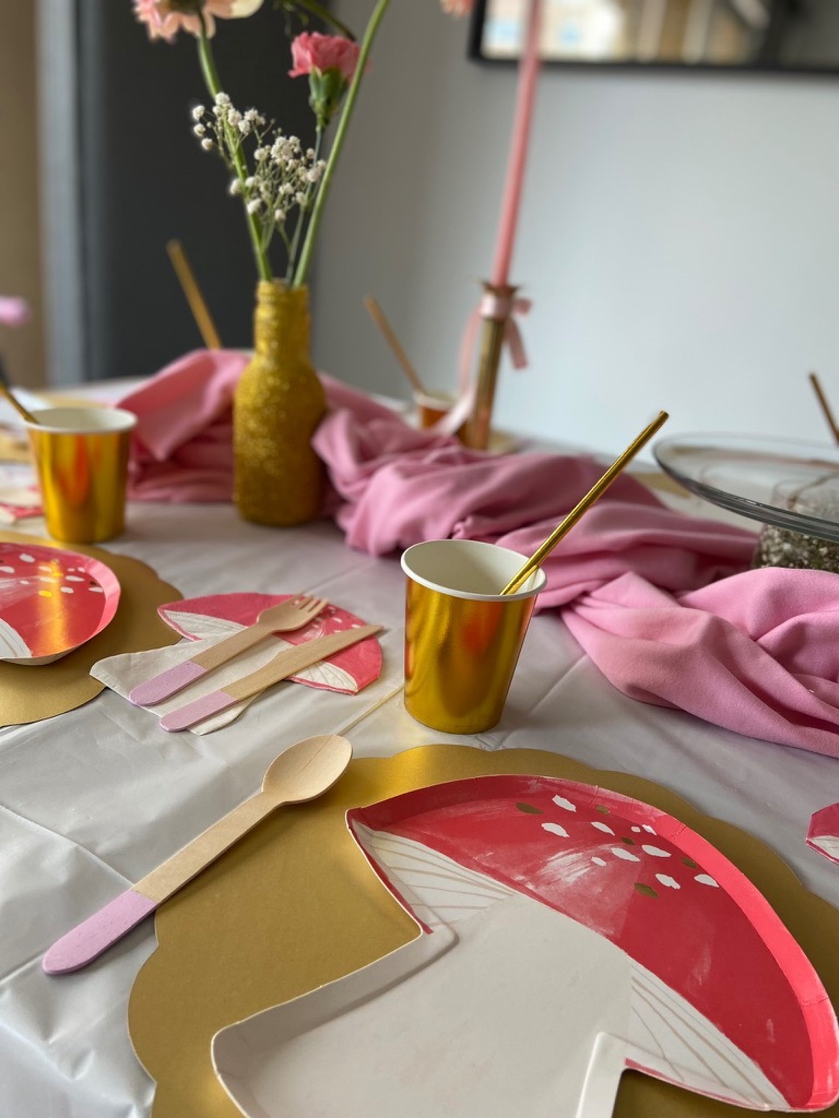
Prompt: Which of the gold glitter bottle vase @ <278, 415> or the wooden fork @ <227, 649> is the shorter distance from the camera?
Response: The wooden fork is nearer the lens.

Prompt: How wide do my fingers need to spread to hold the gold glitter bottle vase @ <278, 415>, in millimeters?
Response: 63 mm

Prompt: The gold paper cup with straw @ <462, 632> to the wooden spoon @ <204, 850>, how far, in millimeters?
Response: Around 172 mm, point to point.

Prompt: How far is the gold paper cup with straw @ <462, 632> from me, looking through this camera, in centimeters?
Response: Roughly 63.5 cm from the viewpoint.

